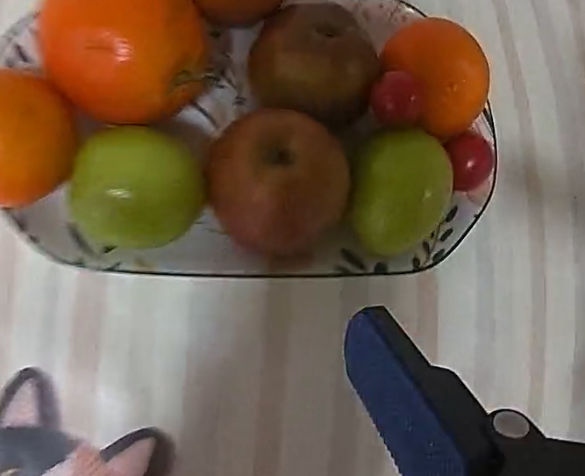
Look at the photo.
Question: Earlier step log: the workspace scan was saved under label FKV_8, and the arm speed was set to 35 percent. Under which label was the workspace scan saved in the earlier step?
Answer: The workspace scan was saved under the label FKV_8.

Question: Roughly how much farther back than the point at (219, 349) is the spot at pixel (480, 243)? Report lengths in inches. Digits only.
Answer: 1.6

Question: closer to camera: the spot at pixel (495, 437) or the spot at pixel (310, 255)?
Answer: spot at pixel (495, 437)

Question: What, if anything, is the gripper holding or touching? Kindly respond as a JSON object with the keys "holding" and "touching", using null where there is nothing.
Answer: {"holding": null, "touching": null}

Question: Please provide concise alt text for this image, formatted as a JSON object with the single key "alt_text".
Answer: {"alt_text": "A dish of assorted fruit on a striped surface, with a blue and black gripper finger at the lower right."}

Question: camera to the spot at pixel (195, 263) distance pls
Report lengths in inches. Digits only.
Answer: 9.8

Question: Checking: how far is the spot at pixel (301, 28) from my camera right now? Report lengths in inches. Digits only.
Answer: 9.3

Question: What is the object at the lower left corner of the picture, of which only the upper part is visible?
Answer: It is a grey item with two pointed, pink-lined ears, resembling a cartoon animal.

